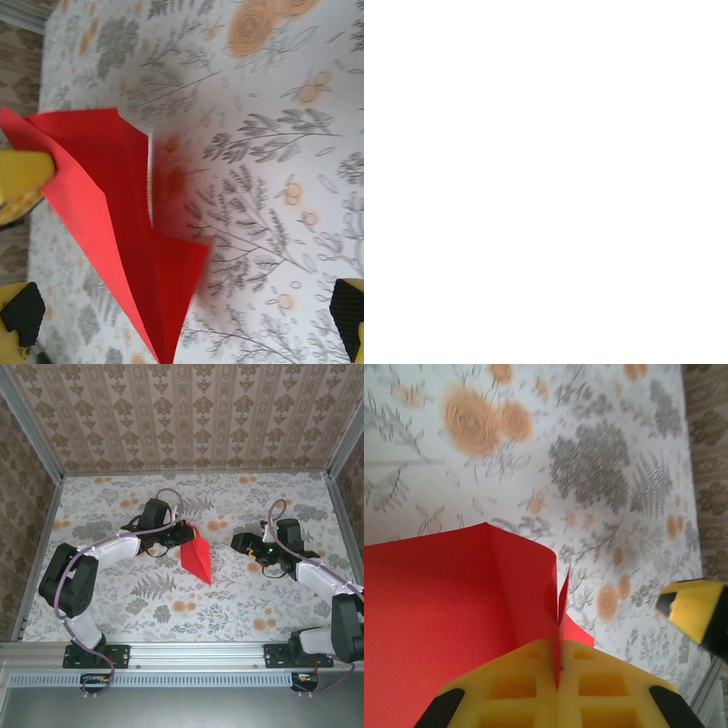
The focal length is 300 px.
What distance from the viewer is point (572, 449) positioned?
286 millimetres

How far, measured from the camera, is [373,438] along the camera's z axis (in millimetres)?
159

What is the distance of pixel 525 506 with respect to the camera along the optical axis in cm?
23.8

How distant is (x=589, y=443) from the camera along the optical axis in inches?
12.09

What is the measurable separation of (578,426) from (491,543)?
0.534 ft

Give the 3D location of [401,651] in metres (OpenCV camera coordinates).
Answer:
(-0.080, 0.059, 0.164)

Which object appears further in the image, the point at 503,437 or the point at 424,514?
the point at 503,437

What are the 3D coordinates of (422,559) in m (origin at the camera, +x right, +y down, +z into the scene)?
(-0.073, 0.008, 0.176)

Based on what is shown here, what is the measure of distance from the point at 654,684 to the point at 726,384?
0.670m

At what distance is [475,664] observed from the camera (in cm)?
19.5

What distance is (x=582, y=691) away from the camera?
0.222 ft

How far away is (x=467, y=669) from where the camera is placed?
0.191 meters

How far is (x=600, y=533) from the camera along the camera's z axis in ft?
1.039

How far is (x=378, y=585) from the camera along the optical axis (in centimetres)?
15.8

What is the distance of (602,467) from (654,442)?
0.158 meters

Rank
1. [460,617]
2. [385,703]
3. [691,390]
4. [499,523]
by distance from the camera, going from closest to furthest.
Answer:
[385,703], [460,617], [499,523], [691,390]

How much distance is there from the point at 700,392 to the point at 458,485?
59.3cm

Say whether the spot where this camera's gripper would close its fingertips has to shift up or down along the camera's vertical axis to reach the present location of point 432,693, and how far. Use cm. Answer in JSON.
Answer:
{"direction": "down", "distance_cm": 5.3}

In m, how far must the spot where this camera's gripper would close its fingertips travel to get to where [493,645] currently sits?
0.123

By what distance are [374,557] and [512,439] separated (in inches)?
5.21

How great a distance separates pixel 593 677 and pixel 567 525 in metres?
0.213

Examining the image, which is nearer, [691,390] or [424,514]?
[424,514]

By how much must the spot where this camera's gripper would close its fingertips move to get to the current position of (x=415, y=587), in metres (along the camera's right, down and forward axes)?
(-0.079, -0.011, 0.078)

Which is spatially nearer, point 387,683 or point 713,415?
point 387,683

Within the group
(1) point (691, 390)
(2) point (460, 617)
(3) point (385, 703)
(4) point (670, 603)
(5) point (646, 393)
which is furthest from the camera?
(1) point (691, 390)

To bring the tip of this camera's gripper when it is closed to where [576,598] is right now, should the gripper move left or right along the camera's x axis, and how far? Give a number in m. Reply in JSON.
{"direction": "right", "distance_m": 0.026}

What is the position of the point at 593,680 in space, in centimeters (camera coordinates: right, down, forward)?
(1.1, 3.2, 6.9)
